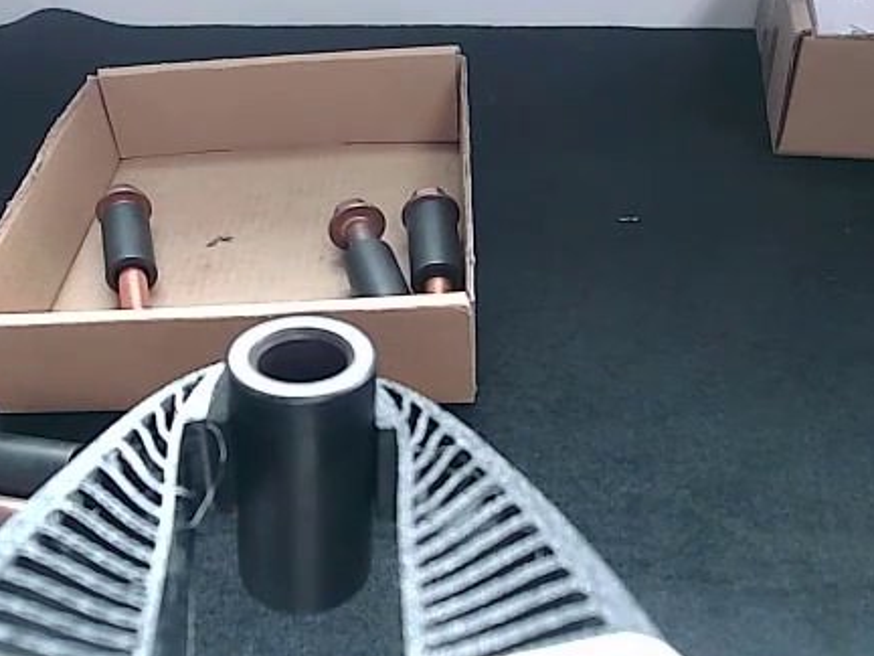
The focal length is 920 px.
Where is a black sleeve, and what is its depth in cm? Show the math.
Position in the image: (300, 490)
Edges: (292, 316), (292, 612)
Span in pixels = 612 - 316 = 296 px
True span ~ 4.1 cm
Distance = focal length * true span / span in pixels = 920 * 4.1 / 296 = 12.7 cm
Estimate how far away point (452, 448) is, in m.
0.113
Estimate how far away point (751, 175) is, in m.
0.356
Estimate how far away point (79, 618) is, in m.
0.088
